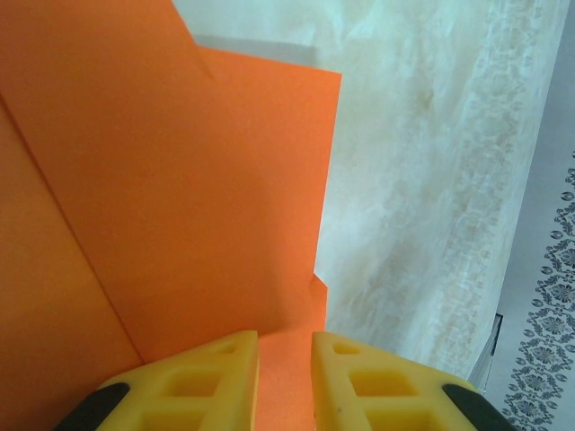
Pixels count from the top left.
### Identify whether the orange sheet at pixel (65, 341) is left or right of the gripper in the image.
left

